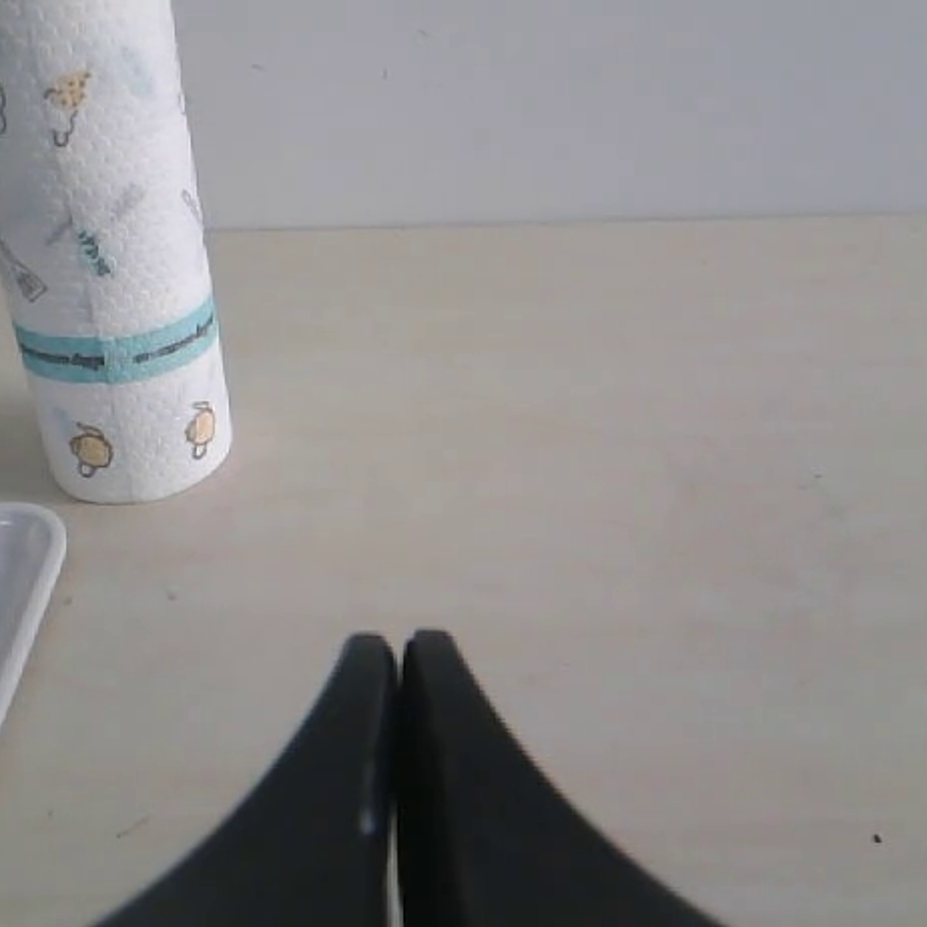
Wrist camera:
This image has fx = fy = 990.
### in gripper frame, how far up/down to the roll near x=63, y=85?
You'd move 6.7 centimetres up.

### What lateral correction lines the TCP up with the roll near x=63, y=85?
Roughly 11.1 centimetres left for the roll near x=63, y=85.

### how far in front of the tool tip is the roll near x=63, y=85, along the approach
25.4 centimetres forward.

